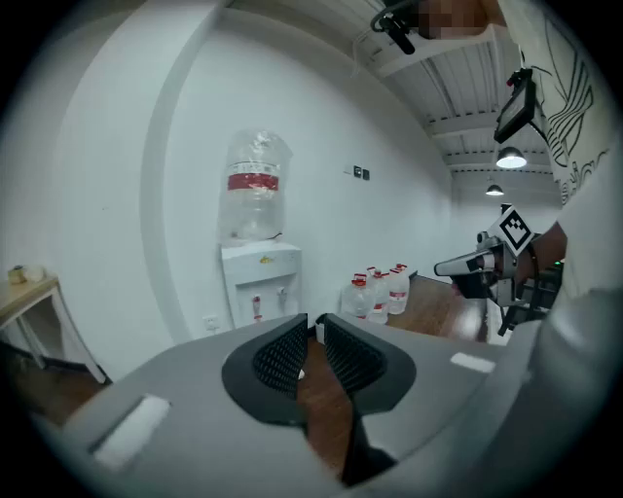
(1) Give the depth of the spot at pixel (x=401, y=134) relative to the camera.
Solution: 144.8 cm
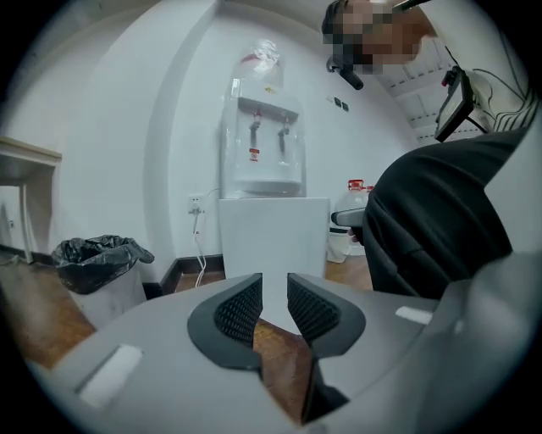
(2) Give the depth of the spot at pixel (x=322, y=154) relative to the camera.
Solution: 86.1 cm
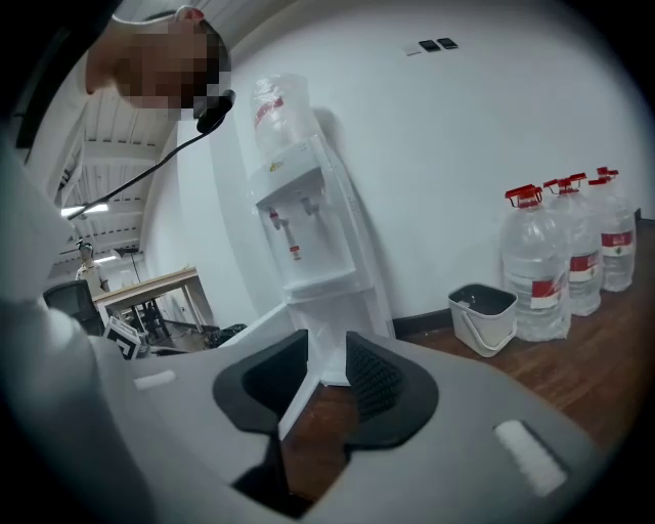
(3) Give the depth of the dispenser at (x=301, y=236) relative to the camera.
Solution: 45.0 cm
